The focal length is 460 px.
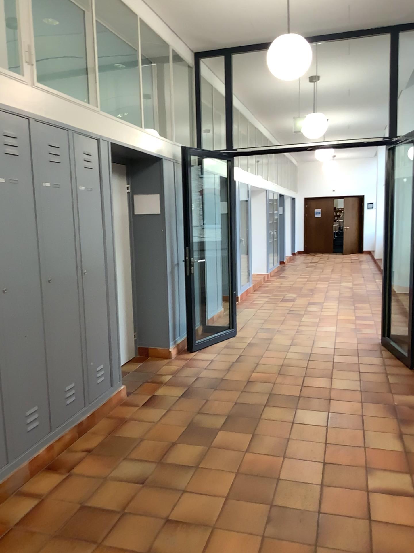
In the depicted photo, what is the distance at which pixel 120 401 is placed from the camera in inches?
150

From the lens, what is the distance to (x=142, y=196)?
15.9 feet

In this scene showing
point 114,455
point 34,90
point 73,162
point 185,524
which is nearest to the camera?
point 185,524

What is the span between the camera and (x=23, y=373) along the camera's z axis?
271cm

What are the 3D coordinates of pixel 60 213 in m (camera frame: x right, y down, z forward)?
(-0.97, -0.38, 3.06)

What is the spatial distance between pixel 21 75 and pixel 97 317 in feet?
5.78

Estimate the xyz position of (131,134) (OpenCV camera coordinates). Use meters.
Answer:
(-0.65, -1.18, 3.98)

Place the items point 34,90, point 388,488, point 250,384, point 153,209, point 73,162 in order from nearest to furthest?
point 388,488 < point 34,90 < point 73,162 < point 250,384 < point 153,209

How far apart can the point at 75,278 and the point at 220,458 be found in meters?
1.55

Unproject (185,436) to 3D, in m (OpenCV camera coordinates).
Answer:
(-0.14, 1.15, 3.19)

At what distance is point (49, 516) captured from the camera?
7.82 feet

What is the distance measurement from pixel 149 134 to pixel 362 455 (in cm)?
327

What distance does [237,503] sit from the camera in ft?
8.02

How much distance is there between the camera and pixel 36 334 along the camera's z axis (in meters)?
2.81

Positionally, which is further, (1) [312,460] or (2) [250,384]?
(2) [250,384]

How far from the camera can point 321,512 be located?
237 centimetres

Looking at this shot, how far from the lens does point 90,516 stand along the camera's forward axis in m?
2.38

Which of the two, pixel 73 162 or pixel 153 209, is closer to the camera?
pixel 73 162

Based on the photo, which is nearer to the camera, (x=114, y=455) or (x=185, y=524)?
(x=185, y=524)

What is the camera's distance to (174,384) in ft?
13.8

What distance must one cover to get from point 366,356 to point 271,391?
141 cm

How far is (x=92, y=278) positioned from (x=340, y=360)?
8.89 ft

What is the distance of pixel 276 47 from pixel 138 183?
6.14 feet
